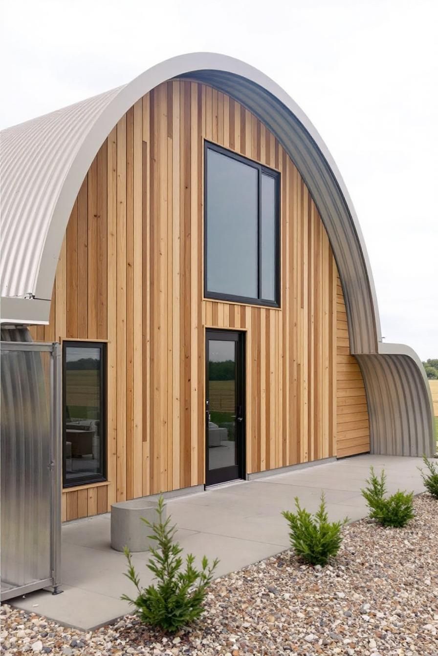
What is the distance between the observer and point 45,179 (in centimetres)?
658

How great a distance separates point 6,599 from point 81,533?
6.75 feet

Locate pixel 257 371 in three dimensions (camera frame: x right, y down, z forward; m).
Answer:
(0.61, 0.69, 10.45)

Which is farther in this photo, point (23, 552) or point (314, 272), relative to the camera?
point (314, 272)

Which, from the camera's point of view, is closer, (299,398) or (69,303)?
(69,303)

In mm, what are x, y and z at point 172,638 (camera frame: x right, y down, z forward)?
(-297, 1975, 4152)

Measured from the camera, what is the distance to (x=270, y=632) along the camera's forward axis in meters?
4.29

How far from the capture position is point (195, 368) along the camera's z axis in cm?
909

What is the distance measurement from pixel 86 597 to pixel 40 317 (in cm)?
222

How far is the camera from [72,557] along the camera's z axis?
19.2ft

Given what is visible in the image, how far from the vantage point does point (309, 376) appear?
469 inches

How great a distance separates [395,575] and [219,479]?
4310 millimetres

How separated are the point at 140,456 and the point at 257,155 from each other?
5452 millimetres

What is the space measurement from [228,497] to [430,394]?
6229 mm

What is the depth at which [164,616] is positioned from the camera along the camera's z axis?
413 centimetres

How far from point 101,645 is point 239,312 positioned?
6.52 metres

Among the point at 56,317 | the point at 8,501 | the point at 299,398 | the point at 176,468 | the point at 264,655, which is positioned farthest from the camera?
the point at 299,398

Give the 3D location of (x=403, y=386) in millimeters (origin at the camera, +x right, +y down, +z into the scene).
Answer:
(3766, 1195, 13367)

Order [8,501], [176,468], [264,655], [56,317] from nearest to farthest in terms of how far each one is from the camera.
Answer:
[264,655] < [8,501] < [56,317] < [176,468]

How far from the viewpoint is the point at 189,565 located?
4332 millimetres

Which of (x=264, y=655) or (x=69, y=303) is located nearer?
(x=264, y=655)

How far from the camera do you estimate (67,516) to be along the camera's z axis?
7.14 m

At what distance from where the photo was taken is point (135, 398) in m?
8.06
